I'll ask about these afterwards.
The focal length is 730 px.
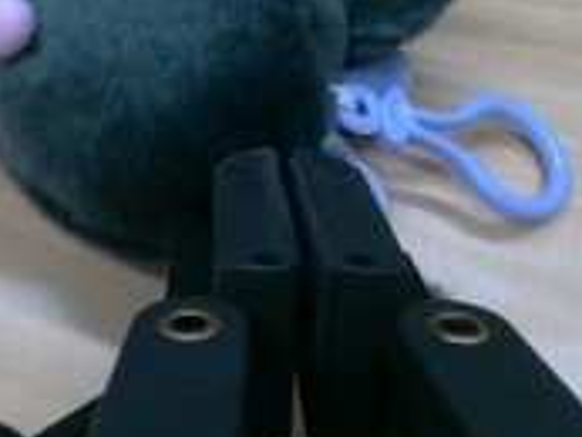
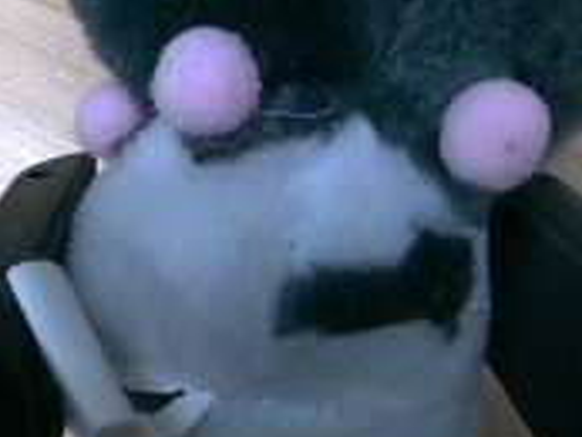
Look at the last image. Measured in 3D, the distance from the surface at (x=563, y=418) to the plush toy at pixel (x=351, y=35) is 0.046 metres.
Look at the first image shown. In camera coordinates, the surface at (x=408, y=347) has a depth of 0.072 metres.
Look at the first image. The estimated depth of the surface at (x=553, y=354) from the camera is 0.135 metres.
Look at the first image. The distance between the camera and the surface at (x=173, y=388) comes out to 0.062 metres.
